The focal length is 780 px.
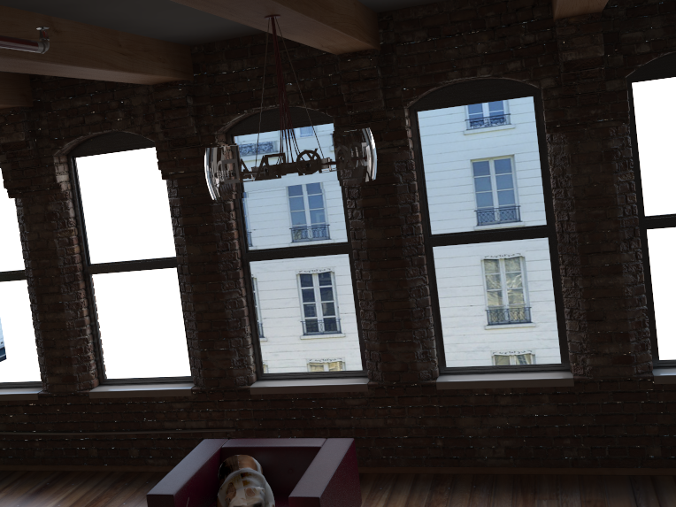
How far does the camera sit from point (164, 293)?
6.50 meters

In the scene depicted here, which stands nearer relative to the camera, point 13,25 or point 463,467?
point 13,25

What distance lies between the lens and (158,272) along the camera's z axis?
6.48 meters

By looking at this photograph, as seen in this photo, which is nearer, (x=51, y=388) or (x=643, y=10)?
(x=643, y=10)

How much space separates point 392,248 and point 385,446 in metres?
1.51

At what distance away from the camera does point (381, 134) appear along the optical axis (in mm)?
5634

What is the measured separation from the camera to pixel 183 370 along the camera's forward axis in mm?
6570

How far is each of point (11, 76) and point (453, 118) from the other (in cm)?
348

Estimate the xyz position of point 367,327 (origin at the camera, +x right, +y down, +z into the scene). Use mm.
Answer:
(220, 557, 5986)

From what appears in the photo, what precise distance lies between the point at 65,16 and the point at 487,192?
10.3 ft

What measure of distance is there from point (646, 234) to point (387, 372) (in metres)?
2.07

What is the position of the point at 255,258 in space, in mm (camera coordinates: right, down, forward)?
(-661, 42, 6238)

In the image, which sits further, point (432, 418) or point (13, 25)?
point (432, 418)

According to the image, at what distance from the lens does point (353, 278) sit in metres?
6.07

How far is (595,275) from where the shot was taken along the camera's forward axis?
5474 millimetres

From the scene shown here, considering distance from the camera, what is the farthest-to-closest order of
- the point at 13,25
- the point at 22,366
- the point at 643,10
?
1. the point at 22,366
2. the point at 643,10
3. the point at 13,25

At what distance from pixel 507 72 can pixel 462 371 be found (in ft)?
7.25

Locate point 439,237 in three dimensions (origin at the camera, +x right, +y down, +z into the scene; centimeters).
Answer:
(75, -12, 585)

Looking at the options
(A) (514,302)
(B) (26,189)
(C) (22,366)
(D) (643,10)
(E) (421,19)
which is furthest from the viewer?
(C) (22,366)

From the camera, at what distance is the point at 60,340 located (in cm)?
662

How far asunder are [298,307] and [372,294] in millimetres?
673

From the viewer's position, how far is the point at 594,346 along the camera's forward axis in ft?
18.3

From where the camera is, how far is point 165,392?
644 centimetres
